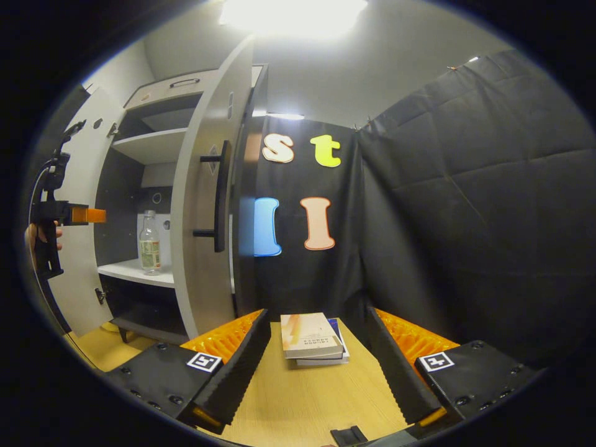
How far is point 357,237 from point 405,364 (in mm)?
1090

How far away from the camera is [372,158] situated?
1.066m

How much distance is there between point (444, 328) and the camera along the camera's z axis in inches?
20.24

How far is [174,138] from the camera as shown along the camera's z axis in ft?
1.580

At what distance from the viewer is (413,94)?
2.261ft

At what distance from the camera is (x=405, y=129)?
789 mm

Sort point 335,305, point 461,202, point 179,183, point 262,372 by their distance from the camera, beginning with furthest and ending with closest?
point 335,305, point 461,202, point 262,372, point 179,183

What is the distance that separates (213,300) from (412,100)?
1208 millimetres

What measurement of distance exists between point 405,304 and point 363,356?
382 millimetres

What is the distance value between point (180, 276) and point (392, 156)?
1.054 metres

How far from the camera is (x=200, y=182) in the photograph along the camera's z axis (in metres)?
0.222

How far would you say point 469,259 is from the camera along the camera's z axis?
47.5cm

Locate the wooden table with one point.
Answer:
(305,403)

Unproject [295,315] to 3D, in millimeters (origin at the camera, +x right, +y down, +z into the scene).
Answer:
(-19, 420, 715)

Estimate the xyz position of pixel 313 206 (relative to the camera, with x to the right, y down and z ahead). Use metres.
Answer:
(0.086, -0.106, 1.072)

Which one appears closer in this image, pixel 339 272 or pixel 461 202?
pixel 461 202

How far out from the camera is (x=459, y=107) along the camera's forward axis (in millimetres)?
447

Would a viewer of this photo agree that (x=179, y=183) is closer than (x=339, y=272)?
Yes
